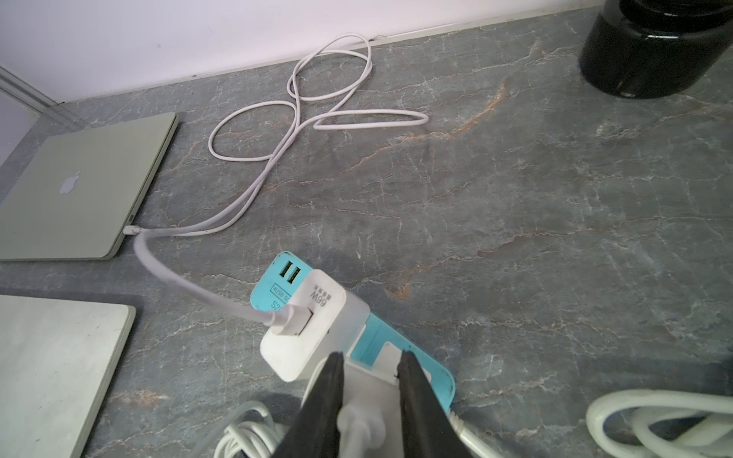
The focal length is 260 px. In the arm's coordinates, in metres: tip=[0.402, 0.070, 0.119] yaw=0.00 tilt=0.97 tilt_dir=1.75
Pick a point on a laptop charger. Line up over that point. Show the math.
Laptop charger: at (344, 328)
Spot straight below the gripper: (370, 369)
Error right in the image: about -0.026 m
Error up in the image: about 0.019 m
Image right, in the arm's axes = (cos(yaw), sin(yaw)) = (cos(0.00), sin(0.00)) = (1.000, 0.000)
Image up, in the arm's axes = (-sin(yaw), cos(yaw)) = (0.000, 1.000)
Move = error right * image right + error up * image up = -0.026 * (1.000, 0.000) + 0.019 * (0.000, 1.000) = (-0.026, 0.019) m
Goal = tip + move = (0.402, 0.070) + (-0.026, 0.019) = (0.376, 0.089) m
Distance to move = sqrt((-0.026)^2 + 0.019^2) = 0.032 m
Lined up before the move (within 0.02 m)? 0.032 >= 0.02, so no
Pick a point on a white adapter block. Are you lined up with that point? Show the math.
White adapter block: at (294, 355)
Spot straight below the gripper: (370, 369)
Error right in the image: about -0.046 m
Error up in the image: about 0.006 m
Image right, in the arm's axes = (cos(yaw), sin(yaw)) = (cos(0.00), sin(0.00)) = (1.000, 0.000)
Image up, in the arm's axes = (-sin(yaw), cos(yaw)) = (0.000, 1.000)
Move = error right * image right + error up * image up = -0.046 * (1.000, 0.000) + 0.006 * (0.000, 1.000) = (-0.046, 0.006) m
Goal = tip + move = (0.402, 0.070) + (-0.046, 0.006) = (0.356, 0.076) m
Distance to move = sqrt((-0.046)^2 + 0.006^2) = 0.046 m
Lined up (within 0.02 m)? 0.046 >= 0.02, so no
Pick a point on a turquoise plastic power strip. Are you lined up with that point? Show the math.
Turquoise plastic power strip: at (286, 272)
Spot straight below the gripper: (370, 369)
Error right in the image: about -0.088 m
Error up in the image: about 0.063 m
Image right, in the arm's axes = (cos(yaw), sin(yaw)) = (cos(0.00), sin(0.00)) = (1.000, 0.000)
Image up, in the arm's axes = (-sin(yaw), cos(yaw)) = (0.000, 1.000)
Move = error right * image right + error up * image up = -0.088 * (1.000, 0.000) + 0.063 * (0.000, 1.000) = (-0.088, 0.063) m
Goal = tip + move = (0.402, 0.070) + (-0.088, 0.063) = (0.314, 0.133) m
Distance to move = sqrt((-0.088)^2 + 0.063^2) = 0.108 m
Lined up (within 0.02 m)? 0.108 >= 0.02, so no
